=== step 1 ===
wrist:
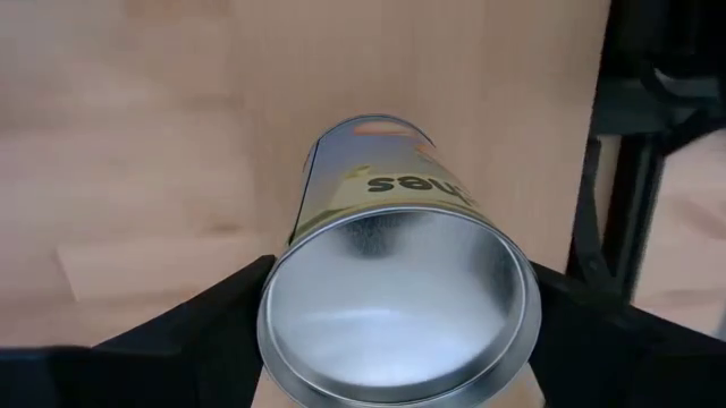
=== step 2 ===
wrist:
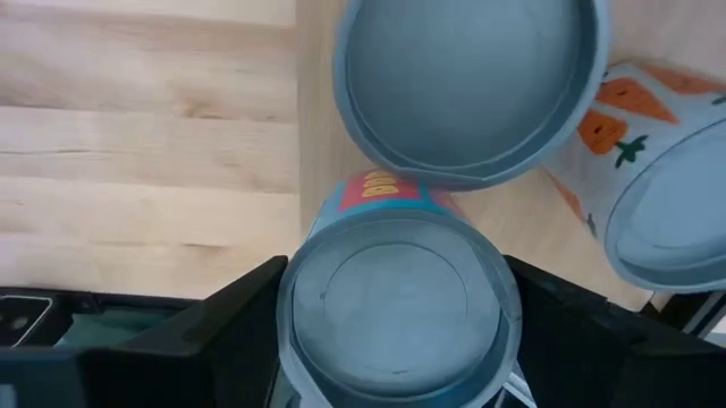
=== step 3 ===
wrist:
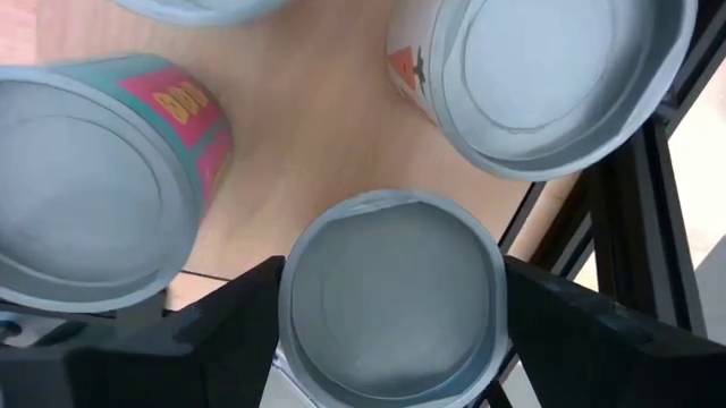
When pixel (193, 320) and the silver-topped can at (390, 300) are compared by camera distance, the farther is the silver-topped can at (390, 300).
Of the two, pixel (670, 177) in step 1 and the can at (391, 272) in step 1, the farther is pixel (670, 177) in step 1.
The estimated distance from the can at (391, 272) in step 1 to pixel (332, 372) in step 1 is 3.3 cm.
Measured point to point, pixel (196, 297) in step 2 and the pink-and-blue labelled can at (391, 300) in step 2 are 23.8 cm apart.
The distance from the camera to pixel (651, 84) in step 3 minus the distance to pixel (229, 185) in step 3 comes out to -5.9 cm.
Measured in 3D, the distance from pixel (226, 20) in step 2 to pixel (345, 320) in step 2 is 15.5 cm.
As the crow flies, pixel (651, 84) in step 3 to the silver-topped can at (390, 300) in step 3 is 8.7 cm.
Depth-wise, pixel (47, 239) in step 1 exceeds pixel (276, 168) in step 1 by 5.0 cm.
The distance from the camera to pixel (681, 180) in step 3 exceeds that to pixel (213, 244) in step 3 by 6.9 cm.
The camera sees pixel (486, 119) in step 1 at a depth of 20.7 cm.
